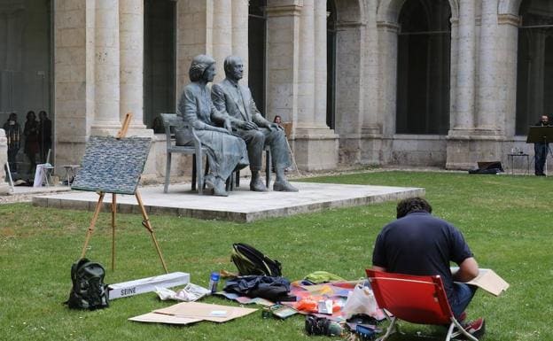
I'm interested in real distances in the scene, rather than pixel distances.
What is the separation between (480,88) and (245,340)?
70.9ft

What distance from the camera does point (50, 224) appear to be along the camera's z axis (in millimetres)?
11680

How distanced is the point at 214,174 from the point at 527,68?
63.7ft

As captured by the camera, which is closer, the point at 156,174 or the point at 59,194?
the point at 59,194

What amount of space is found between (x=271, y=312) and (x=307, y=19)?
18261 mm

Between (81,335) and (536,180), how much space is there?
17.4 meters

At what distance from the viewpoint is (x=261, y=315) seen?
680 cm

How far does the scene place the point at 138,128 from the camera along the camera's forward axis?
18547 mm

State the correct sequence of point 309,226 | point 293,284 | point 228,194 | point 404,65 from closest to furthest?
point 293,284, point 309,226, point 228,194, point 404,65

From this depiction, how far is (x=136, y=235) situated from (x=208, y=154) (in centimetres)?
335

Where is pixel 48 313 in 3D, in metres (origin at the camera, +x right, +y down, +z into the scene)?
(-1.62, 1.02, 6.76)

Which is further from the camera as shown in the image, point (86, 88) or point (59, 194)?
point (86, 88)

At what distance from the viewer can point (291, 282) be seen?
26.0 ft

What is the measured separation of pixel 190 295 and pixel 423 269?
7.03 feet

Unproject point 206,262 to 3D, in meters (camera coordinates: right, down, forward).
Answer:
(-0.67, 0.87, 8.97)

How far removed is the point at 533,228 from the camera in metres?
12.0

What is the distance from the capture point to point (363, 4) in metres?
27.8

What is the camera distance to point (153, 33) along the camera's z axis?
73.8ft

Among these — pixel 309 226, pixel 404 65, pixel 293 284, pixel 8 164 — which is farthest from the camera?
pixel 404 65

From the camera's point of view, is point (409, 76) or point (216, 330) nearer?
point (216, 330)

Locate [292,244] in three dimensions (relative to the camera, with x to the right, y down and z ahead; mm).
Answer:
(165, 781, 10094)

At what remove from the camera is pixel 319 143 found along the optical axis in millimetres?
24703

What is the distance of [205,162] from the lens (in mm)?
17109
